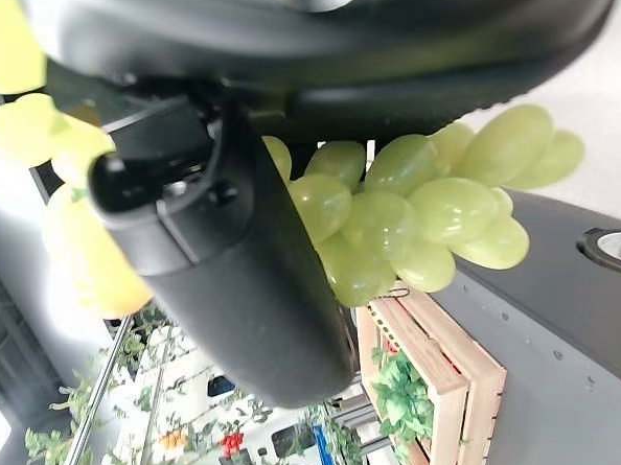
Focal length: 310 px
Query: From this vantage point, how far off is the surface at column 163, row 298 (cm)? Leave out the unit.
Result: 6.4
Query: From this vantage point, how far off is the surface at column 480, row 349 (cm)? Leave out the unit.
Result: 59.6
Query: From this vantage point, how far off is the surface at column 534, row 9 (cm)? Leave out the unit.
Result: 4.9
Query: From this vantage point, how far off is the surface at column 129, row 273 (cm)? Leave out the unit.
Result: 8.7
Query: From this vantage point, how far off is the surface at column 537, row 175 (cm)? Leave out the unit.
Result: 11.2
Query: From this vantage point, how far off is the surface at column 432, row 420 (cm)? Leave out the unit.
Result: 64.8
